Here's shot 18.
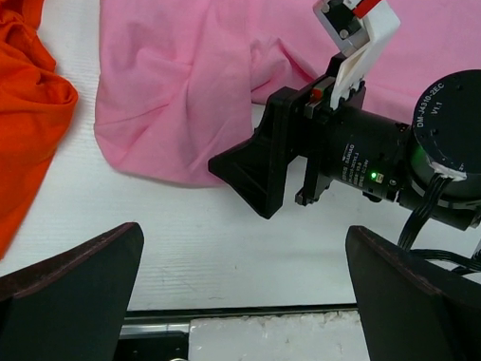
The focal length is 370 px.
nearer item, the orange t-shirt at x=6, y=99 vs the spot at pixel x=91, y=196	orange t-shirt at x=6, y=99
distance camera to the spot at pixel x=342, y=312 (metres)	0.408
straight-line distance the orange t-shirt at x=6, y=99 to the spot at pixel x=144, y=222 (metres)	0.149
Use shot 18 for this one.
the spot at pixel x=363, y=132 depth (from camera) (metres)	0.245
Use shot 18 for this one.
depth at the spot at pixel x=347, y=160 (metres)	0.250
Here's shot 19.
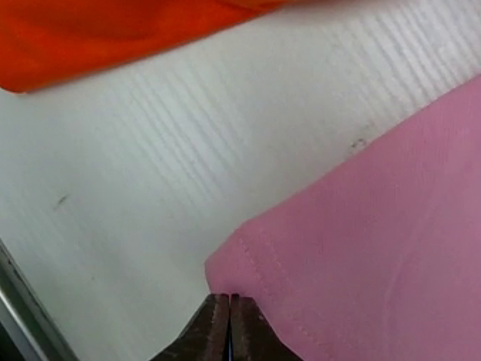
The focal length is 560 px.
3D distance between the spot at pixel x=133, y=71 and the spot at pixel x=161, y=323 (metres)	0.098
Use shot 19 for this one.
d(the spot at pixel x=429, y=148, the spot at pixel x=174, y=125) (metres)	0.091
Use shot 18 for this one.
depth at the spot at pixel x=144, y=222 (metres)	0.355
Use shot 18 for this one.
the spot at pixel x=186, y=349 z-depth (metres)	0.366
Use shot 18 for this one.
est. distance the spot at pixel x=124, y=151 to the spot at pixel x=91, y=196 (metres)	0.051
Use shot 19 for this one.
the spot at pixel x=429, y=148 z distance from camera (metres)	0.188
